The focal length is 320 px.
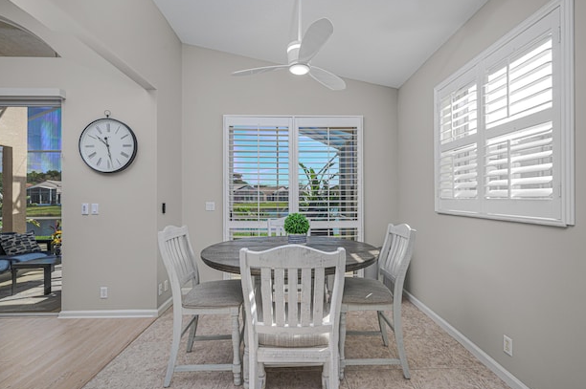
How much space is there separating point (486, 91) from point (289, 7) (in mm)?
1882

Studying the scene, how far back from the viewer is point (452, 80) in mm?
2877

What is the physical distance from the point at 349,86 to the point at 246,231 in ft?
7.60

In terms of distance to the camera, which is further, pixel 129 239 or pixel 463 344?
pixel 129 239

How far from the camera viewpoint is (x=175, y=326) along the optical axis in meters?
2.12

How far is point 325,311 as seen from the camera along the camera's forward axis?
200cm

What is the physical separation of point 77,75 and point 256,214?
2.43 m

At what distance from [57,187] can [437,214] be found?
13.2 feet

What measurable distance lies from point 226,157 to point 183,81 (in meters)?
1.12

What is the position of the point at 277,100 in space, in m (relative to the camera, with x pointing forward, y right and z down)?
(4.17, -0.20, -1.21)

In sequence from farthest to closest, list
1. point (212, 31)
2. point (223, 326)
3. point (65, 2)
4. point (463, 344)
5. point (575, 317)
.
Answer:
1. point (212, 31)
2. point (223, 326)
3. point (463, 344)
4. point (65, 2)
5. point (575, 317)

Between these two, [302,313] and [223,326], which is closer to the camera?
[302,313]

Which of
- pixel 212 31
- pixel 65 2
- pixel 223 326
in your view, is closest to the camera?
pixel 65 2

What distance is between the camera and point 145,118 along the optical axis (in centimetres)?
336

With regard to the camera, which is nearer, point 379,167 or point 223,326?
point 223,326

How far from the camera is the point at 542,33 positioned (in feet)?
6.07

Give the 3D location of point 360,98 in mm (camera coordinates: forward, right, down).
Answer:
(4221, 887, -1256)

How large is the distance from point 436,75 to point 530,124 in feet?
4.91

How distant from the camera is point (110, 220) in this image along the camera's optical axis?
3335mm

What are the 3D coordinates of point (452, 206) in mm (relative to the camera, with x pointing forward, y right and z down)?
(2874, 1427, 112)

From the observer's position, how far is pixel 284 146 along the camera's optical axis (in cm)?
414

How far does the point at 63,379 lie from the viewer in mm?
2241

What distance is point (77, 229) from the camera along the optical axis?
3.32m
